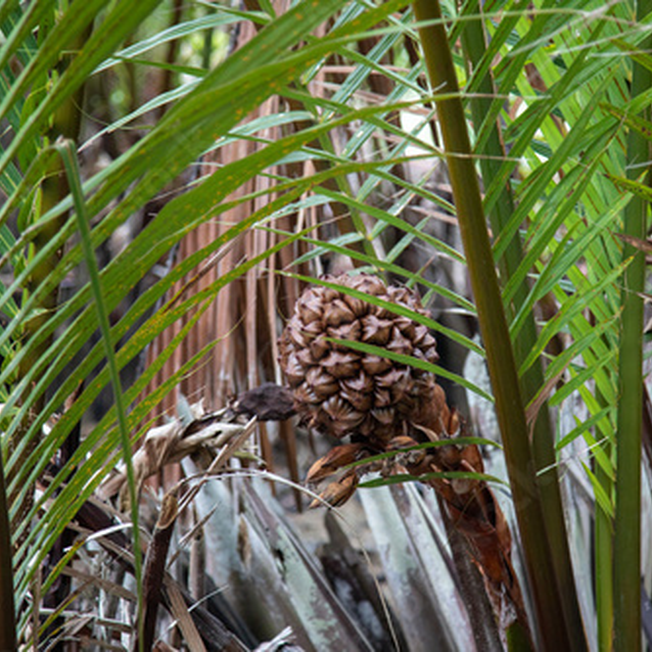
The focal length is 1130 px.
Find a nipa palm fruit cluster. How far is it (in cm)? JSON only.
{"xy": [386, 412], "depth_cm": 190.4}
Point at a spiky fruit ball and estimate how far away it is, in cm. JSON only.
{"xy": [355, 372], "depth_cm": 191.3}
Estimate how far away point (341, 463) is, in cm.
188.5
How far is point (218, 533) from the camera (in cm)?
252.9
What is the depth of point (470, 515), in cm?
189.7
